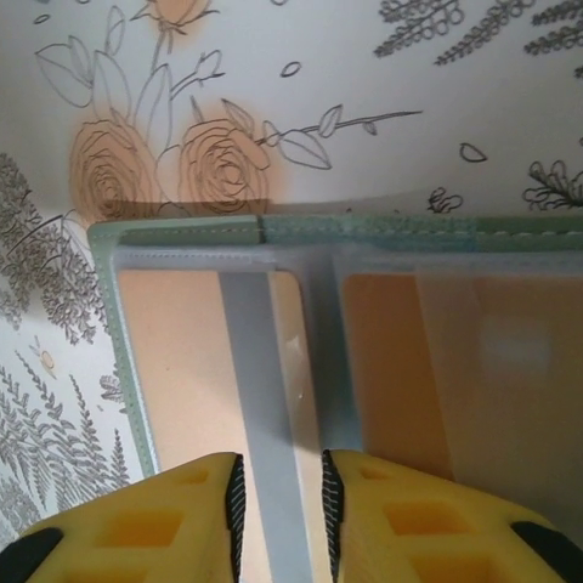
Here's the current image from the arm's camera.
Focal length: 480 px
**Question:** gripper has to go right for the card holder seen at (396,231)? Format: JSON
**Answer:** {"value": true}

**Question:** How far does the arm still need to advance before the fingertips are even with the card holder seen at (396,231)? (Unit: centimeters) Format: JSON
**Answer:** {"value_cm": 0.9}

